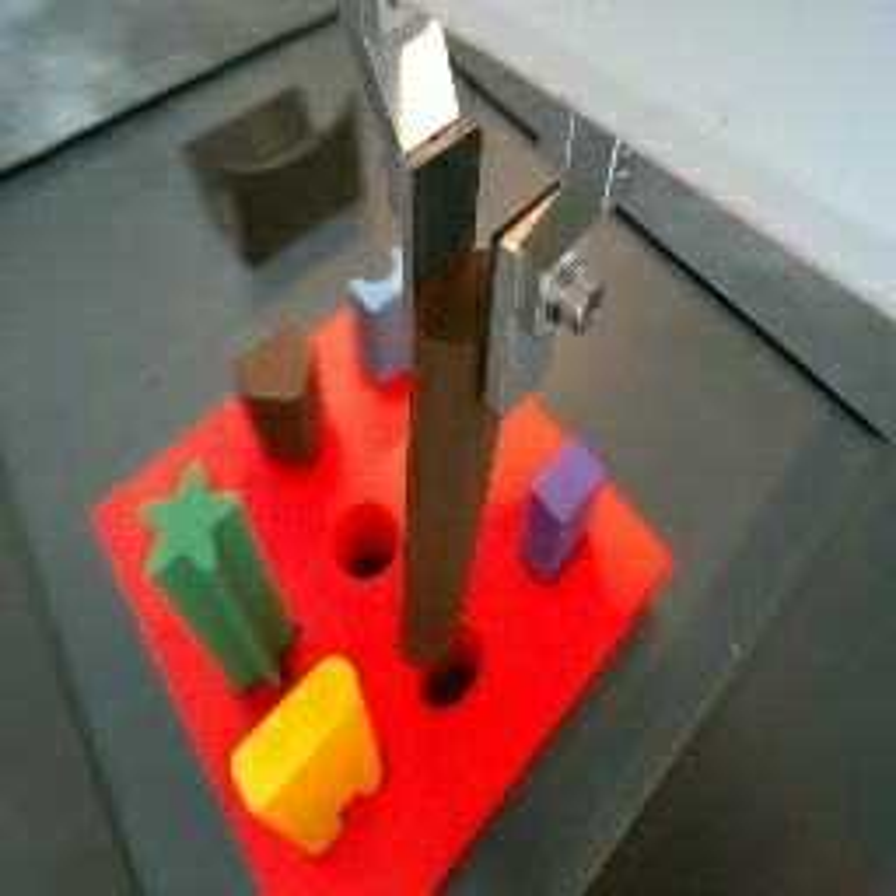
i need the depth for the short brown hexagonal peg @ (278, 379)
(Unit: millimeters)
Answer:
The short brown hexagonal peg @ (278, 379) sits about 281 mm away.
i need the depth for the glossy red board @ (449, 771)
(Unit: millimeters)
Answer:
The glossy red board @ (449, 771) sits about 250 mm away.
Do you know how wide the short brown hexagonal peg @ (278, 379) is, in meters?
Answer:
Looks like 0.035 m.
